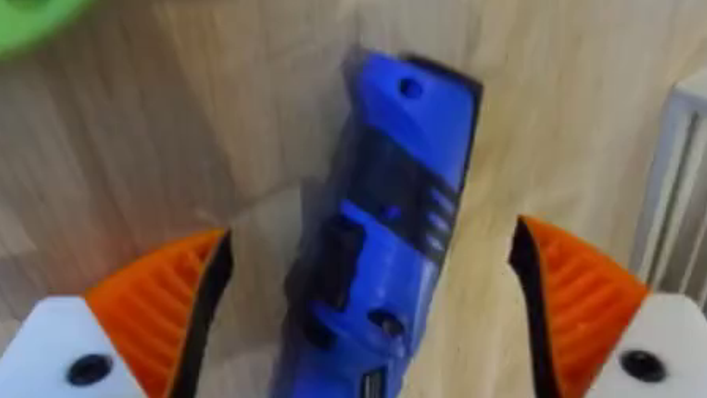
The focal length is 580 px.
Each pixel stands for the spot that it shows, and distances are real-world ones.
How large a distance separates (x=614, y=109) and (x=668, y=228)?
0.389 feet

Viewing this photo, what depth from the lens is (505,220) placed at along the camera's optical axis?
286 millimetres

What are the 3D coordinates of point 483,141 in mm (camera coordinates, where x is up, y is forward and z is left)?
(25, 247, -56)

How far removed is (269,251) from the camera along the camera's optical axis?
8.37 inches

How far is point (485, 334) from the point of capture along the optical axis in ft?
1.09

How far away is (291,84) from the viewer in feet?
0.60

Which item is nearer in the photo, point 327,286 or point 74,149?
point 74,149

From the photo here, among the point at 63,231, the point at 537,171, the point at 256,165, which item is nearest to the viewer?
the point at 63,231

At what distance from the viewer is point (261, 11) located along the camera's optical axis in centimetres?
16.7

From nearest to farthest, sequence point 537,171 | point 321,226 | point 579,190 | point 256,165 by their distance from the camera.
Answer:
point 256,165 → point 321,226 → point 537,171 → point 579,190

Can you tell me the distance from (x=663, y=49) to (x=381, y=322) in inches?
7.99

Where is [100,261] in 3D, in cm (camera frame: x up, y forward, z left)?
(-1.9, 17.8, 7.8)

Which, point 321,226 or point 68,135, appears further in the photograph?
point 321,226

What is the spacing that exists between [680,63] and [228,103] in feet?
0.82

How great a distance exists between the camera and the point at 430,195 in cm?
19.3

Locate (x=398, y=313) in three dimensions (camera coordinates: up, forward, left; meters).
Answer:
(-0.041, 0.207, -0.016)

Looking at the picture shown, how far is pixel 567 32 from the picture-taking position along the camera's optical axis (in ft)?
0.79

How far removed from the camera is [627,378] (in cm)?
13.1

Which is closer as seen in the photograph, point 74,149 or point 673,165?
point 74,149

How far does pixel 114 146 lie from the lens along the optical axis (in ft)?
0.54

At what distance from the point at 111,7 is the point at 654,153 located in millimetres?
303

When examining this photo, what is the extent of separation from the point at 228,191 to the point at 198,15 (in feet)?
0.19

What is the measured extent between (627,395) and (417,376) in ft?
0.65
